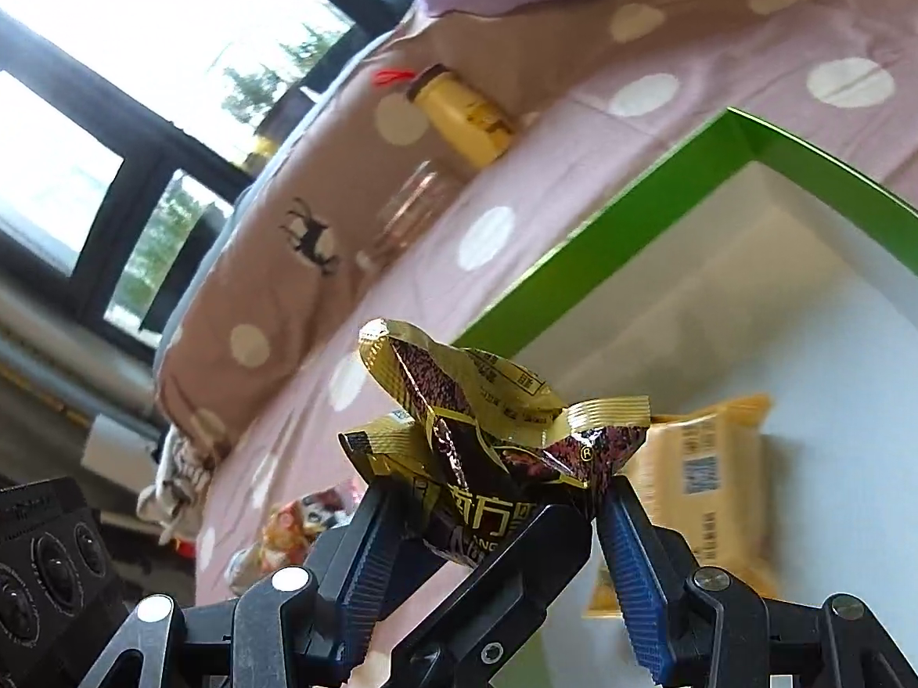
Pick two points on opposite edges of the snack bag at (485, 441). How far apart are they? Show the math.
Actual span ≈ 5.1 cm
Edge pixels: (450, 558), (510, 362)
Span in pixels = √((510 - 450)² + (558 - 362)²) = 205 px
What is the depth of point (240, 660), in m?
0.05
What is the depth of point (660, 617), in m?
0.07
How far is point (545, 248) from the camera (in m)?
0.36
